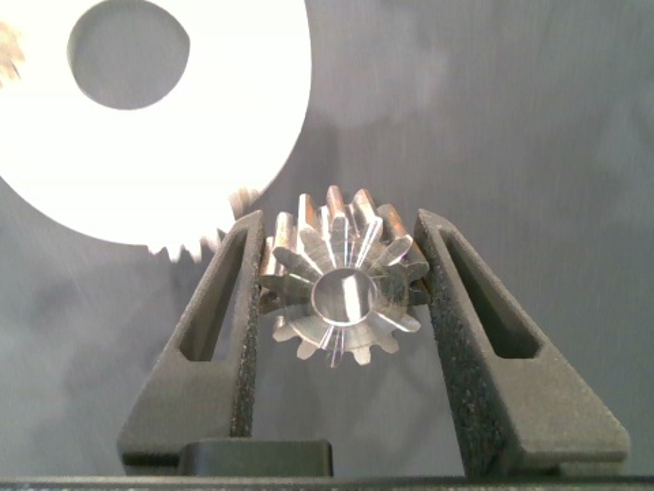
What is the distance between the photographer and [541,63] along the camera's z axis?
0.603 ft

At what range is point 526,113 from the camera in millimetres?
188

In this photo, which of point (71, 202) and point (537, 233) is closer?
point (71, 202)

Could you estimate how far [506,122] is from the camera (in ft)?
0.616

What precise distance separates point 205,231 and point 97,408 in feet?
0.336

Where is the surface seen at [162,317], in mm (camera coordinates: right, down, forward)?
(-74, 32, 194)

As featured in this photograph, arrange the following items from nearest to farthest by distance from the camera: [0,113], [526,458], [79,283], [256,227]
1. [526,458]
2. [256,227]
3. [0,113]
4. [79,283]

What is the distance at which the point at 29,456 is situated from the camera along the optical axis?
20.3 centimetres

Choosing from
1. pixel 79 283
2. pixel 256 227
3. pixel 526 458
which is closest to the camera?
pixel 526 458

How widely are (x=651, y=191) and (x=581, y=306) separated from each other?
2.26 inches

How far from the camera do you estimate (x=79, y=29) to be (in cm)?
16.0

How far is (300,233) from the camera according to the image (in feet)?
0.344

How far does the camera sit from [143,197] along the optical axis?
174 mm

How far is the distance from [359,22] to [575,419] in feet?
0.516

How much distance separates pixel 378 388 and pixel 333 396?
22mm

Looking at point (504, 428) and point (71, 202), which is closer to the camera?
point (504, 428)

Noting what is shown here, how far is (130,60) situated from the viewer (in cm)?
16.6

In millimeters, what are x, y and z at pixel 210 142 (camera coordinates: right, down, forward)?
(-46, -40, 171)

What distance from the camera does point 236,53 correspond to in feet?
0.541

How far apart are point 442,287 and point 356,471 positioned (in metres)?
0.159

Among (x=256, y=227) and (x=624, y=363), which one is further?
(x=624, y=363)

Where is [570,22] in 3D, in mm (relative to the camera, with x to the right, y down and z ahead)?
(96, -88, 181)

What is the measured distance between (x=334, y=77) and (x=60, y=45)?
0.104 meters
